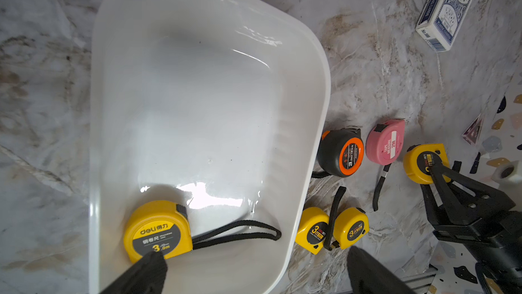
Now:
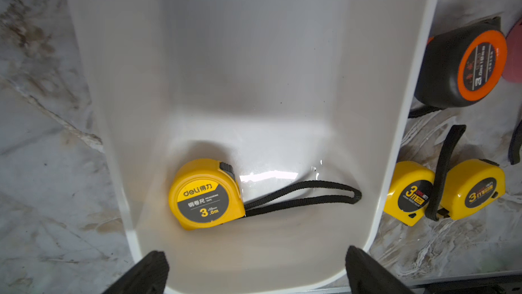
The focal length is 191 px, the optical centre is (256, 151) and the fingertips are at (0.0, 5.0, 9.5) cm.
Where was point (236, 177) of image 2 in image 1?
[188, 217]
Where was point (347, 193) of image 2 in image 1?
[272, 232]
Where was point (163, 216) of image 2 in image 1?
[115, 252]
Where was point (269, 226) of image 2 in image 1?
[211, 257]
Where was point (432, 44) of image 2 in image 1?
[329, 135]
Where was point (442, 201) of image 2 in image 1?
[334, 235]
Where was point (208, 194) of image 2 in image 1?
[163, 233]
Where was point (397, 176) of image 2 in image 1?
[306, 219]
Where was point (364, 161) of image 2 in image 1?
[283, 209]
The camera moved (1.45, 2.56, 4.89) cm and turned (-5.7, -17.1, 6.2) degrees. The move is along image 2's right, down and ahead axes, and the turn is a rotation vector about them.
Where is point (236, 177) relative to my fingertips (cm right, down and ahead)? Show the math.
In image 1: (188, 217)
Lens distortion: small, but non-square pixels can throw off triangulation
Estimated depth ≈ 17.6 cm
Right of the camera = (x - centre x) * depth / focal length = (236 - 256) * 17.6 / 191 = -1.8 cm
Down from the camera = (y - centre y) * depth / focal length = (177 - 151) * 17.6 / 191 = 2.4 cm
From the fingertips = (right, down, depth) - fingertips = (-1.8, 2.4, 17.6) - (0.0, 5.0, 9.5) = (-1.8, -2.6, 8.1) cm
Would closing now pinch that exact spot? no
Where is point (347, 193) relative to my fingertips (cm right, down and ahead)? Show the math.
In image 1: (272, 232)
Lens distortion: small, but non-square pixels can throw off triangulation
Estimated depth ≈ 15.6 cm
Right of the camera ≈ 7.4 cm
Down from the camera ≈ 3.2 cm
From the fingertips = (right, down, depth) - fingertips = (7.4, 3.2, 15.6) - (0.0, 5.0, 9.5) = (7.4, -1.8, 6.1) cm
Would closing now pinch that exact spot? no
